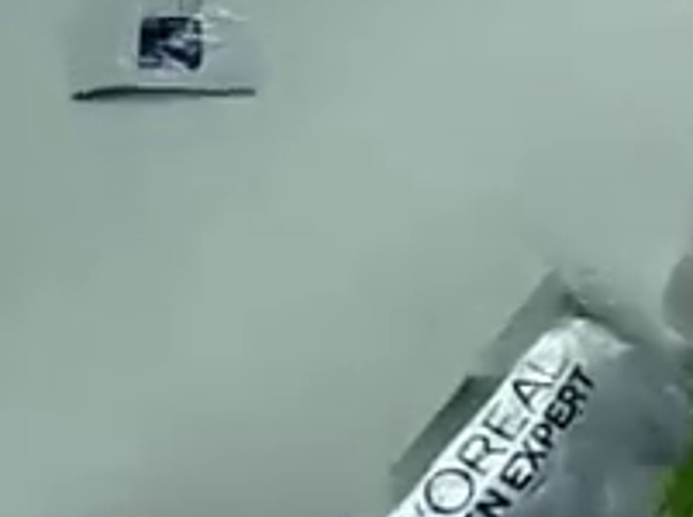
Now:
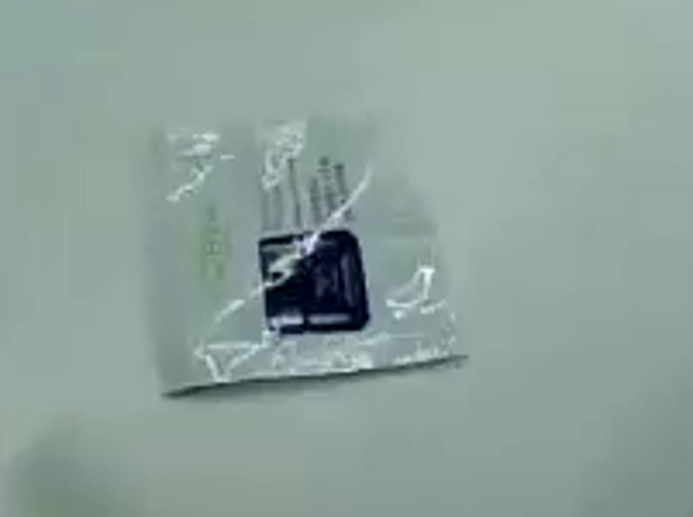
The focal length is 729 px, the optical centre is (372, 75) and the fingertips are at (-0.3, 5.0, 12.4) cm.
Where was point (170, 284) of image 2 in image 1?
[82, 47]
